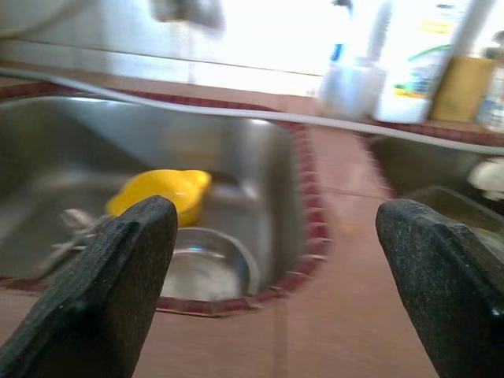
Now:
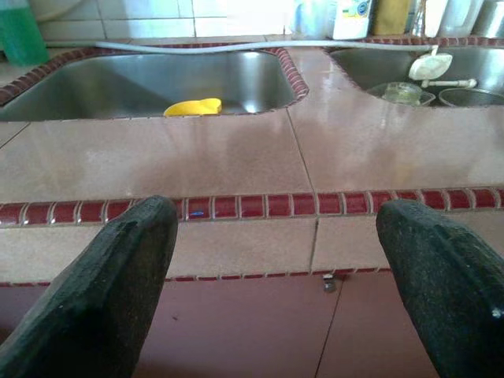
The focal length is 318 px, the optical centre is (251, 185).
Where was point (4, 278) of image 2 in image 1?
out of view
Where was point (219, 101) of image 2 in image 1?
[209, 176]
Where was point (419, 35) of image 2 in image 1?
[491, 129]
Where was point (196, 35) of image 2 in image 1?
[192, 82]
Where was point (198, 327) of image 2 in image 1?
out of view
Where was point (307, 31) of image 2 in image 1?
[341, 107]
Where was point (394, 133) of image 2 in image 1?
out of view
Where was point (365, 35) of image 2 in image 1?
[419, 120]
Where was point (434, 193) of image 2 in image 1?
out of view
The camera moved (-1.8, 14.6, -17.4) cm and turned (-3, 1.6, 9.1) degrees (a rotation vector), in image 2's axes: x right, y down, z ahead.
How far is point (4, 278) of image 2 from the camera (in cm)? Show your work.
Same point in image 1: out of view, so can't triangulate
Estimated depth ≈ 26.9 cm
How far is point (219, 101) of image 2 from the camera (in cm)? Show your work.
Same point in image 1: (209, 176)
Lens distortion: small
Corrected for the turn = (209, 176) rotated by (3, -1.6, -9.1) degrees = (198, 167)
Parallax in y = 167 − 101 = 66 px
Pixels from centre = 167 − 185 = -18 px
Depth = (focal length × move down − pixels from centre × move ahead) / parallax = (318 × 14.6 − (-18) × (-17.4)) / 66 = (4642.8 − 313.2) / 66 = 4329.6 / 66 = 65.6 cm
